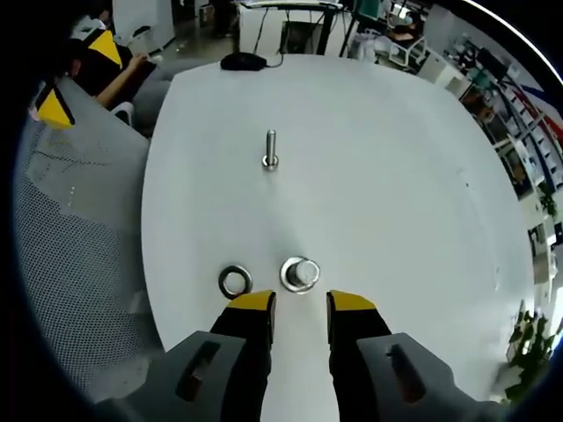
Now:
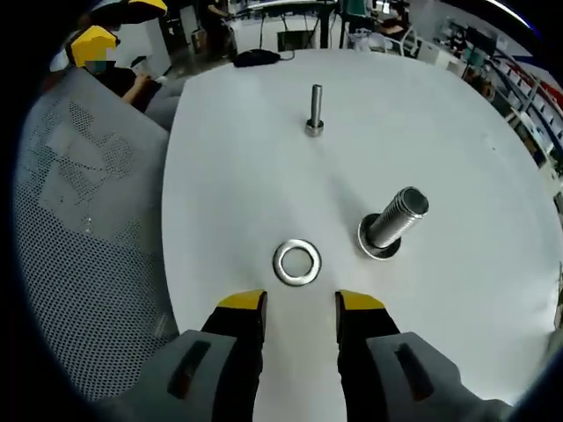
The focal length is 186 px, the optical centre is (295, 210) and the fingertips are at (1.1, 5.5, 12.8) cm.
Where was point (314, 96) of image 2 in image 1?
[268, 139]
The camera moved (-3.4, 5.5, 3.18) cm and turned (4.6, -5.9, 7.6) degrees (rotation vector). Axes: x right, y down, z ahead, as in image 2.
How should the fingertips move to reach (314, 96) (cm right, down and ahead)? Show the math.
In image 1: (268, 139)
Lens distortion: too large to triangulate
Depth by eye ≈ 15.2 cm
Right of the camera ≈ 1.8 cm
Down from the camera ≈ -10.8 cm
From the fingertips = (right, down, depth) − fingertips = (1.8, -10.8, 15.2) − (1.1, 5.5, 12.8) = (0.7, -16.3, 2.4) cm
Is that point where the fingertips would close? no
